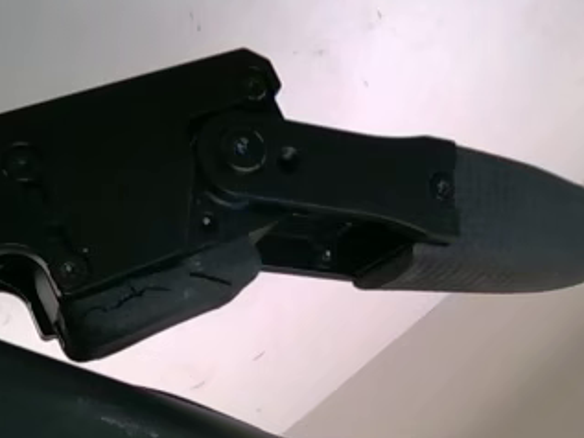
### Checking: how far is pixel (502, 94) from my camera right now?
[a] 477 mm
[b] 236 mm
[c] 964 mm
[a]

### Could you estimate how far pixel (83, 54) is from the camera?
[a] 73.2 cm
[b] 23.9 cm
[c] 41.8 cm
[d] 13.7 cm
[b]

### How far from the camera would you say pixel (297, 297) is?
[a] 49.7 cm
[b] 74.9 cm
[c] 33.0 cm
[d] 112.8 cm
[a]

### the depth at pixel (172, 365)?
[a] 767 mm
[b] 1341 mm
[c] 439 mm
[c]

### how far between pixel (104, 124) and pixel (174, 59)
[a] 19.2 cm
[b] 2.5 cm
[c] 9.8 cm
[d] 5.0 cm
[a]

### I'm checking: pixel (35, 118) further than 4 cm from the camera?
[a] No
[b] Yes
[b]

